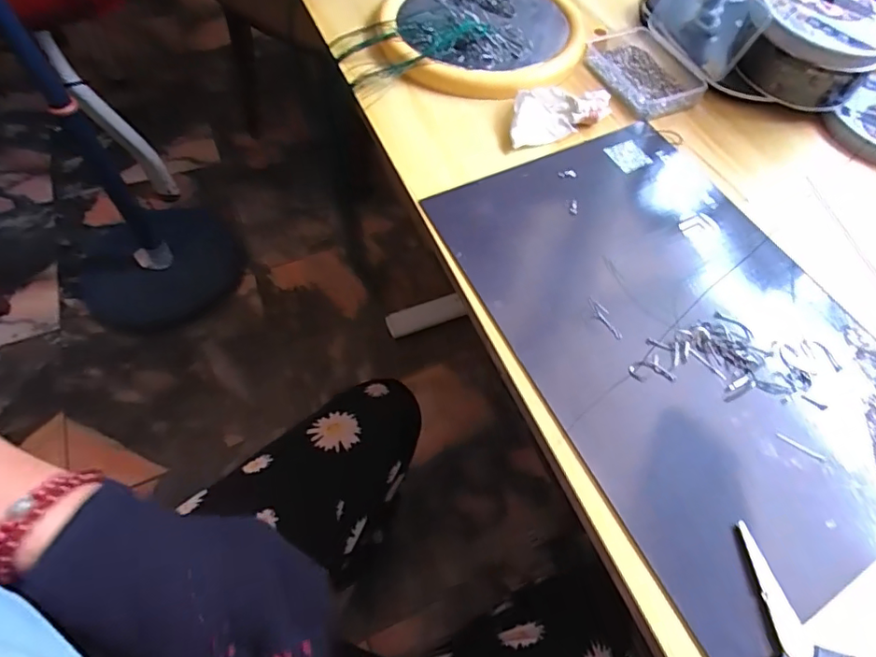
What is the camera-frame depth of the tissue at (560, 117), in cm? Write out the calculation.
Opposite edges: (510, 124), (610, 109)
Physical size across the line of sight: about 7.8 cm
Size in pixels = sqrt((610 - 510)^2 + (124 - 109)^2) = 101 px
Focal length: about 540 px
Depth = focal length * physical size / size in pixels = 540 * 7.8 / 101 = 41.7 cm
